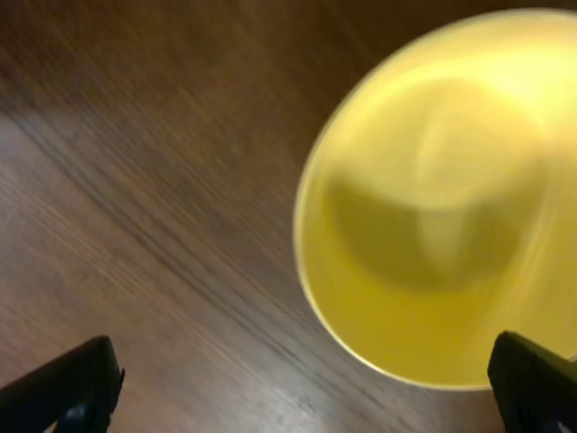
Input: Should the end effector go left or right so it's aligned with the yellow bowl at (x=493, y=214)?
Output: Right.
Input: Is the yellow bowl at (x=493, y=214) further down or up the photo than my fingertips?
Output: Up.
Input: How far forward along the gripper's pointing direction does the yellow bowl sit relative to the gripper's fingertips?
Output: 7.5cm.
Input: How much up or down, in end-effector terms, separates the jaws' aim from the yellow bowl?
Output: 0.2cm up.
